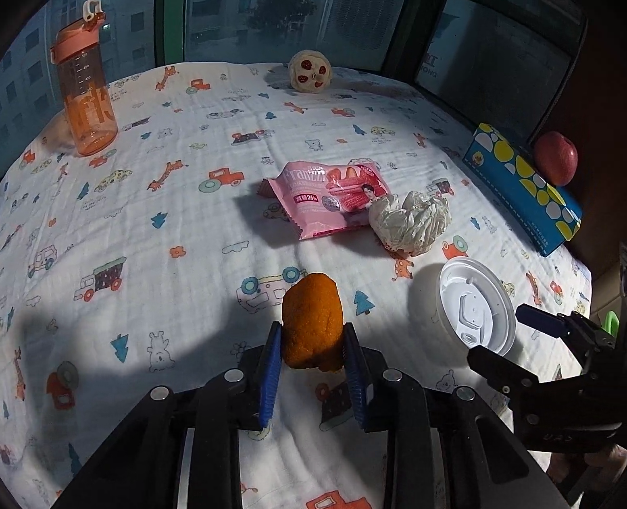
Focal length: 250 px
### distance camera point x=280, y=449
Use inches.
4.2 in

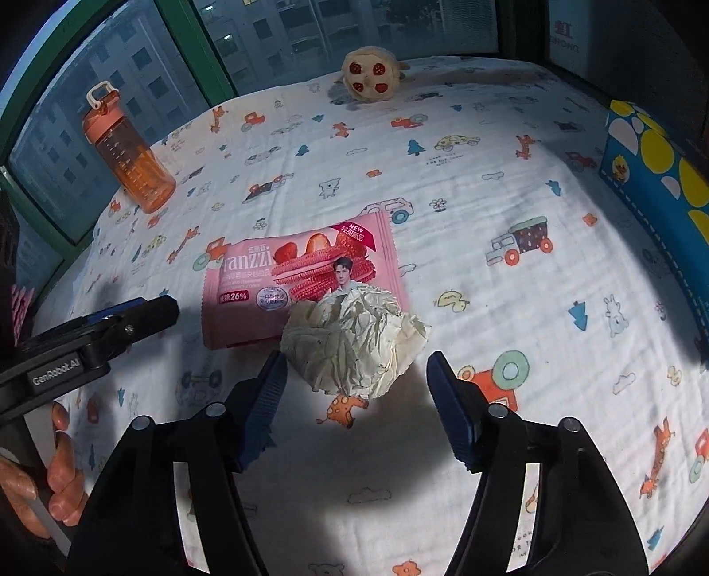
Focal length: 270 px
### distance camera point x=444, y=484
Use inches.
3.9 in

